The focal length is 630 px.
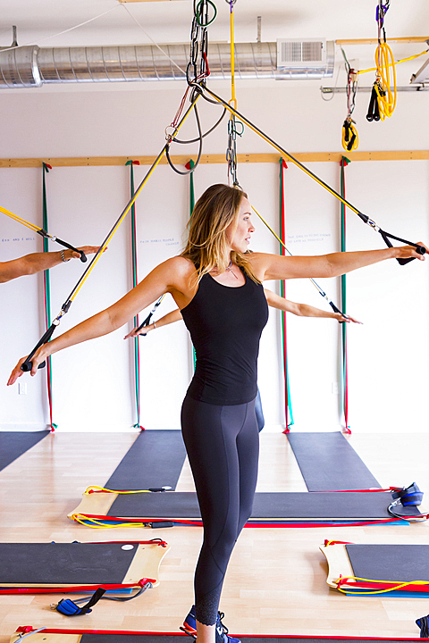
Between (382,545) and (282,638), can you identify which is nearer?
(282,638)

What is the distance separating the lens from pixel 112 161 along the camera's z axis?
237 inches

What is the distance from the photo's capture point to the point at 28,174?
6.12 meters

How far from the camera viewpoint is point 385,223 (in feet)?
19.6

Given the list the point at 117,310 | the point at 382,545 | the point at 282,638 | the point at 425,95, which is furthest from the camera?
the point at 425,95

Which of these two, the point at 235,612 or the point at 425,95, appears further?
the point at 425,95

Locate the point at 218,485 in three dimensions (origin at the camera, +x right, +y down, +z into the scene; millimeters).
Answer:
(13, 516, 1977)

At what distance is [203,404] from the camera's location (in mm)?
1992

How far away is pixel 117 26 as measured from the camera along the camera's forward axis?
4.73 m

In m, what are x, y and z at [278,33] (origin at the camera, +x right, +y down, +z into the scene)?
(0.51, -2.30, 4.97)

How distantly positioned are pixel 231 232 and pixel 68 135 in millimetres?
4494

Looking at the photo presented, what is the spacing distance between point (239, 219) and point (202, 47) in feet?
2.73

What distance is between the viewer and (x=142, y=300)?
2011mm

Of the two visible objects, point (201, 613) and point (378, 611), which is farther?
point (378, 611)

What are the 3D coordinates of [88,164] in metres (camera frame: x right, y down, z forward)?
(-1.22, -1.51, 6.04)

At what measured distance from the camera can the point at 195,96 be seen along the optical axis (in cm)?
256

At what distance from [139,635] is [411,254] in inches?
72.5

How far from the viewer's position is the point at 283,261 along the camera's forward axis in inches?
90.2

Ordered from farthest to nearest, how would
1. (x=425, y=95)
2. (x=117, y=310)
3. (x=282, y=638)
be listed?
(x=425, y=95)
(x=282, y=638)
(x=117, y=310)

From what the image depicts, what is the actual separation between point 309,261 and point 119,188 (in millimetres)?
4079

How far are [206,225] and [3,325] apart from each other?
4.64 metres

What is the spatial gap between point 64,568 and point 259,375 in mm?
3177

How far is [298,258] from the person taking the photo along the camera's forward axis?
2.32 metres
